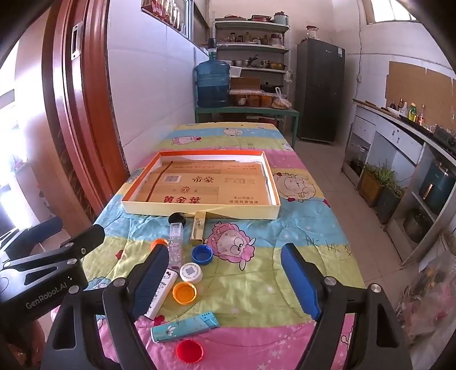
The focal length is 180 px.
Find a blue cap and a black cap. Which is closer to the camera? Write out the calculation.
Blue cap: at (201, 253), depth ≈ 25.1 cm
Black cap: at (178, 217), depth ≈ 29.8 cm
Comparison: 25.1 < 29.8
Answer: blue cap
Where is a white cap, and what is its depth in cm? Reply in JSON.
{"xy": [190, 273], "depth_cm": 21.4}
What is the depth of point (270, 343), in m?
0.146
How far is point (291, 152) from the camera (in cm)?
55.2
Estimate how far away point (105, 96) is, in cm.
30.1
